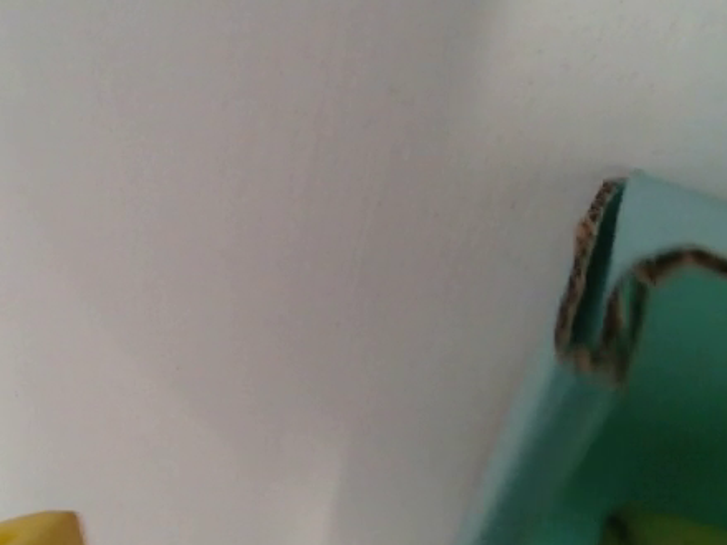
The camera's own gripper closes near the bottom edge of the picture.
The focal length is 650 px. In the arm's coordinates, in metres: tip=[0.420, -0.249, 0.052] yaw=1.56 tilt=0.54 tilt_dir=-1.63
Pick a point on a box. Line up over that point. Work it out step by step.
Box: at (696, 388)
Where the gripper would land: (433, 431)
Offset right in the picture ≈ 0.039 m
Offset up in the picture ≈ 0.025 m
Picture right, in the arm's axes = (cos(yaw), sin(yaw)) = (cos(1.56), sin(1.56)) = (0.011, 1.000)
Picture up, in the arm's axes = (-sin(yaw), cos(yaw)) = (-1.000, 0.011)
Move = offset right · picture right + offset up · picture up = 0.039 · (0.011, 1.000) + 0.025 · (-1.000, 0.011) = (-0.025, 0.039) m
New position = tip + move = (0.420, -0.249) + (-0.025, 0.039) = (0.395, -0.210) m
Distance to move = √((-0.025)² + 0.039²) = 0.046 m
Lined up before moving (within 0.02 m)? 0.046 ≥ 0.02, so no
